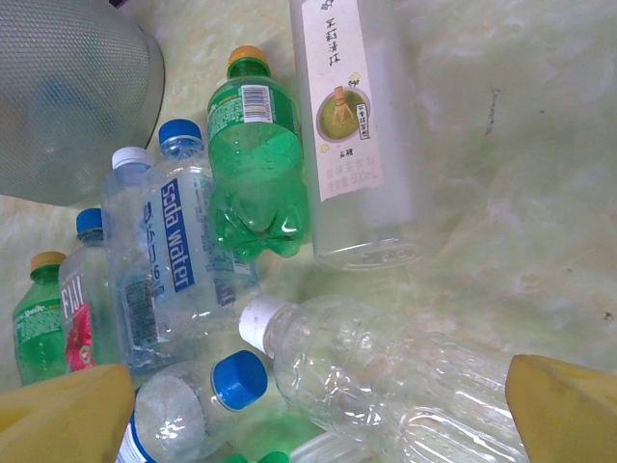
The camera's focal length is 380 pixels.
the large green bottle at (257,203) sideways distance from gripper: 3.0 centimeters to the left.
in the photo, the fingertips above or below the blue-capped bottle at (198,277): Below.
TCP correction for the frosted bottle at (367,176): 2.4 centimeters to the right, then 2.3 centimeters up.
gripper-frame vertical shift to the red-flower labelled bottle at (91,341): 10.7 centimeters down.
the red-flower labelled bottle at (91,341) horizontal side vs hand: Left.
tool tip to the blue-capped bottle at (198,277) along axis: 11.8 centimeters.
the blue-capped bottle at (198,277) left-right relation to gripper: Left.
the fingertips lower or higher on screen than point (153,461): Higher.
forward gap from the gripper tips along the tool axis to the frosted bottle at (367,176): 9.8 centimeters.
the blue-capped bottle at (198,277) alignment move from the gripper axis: 6.8 centimeters to the left, then 4.3 centimeters down.
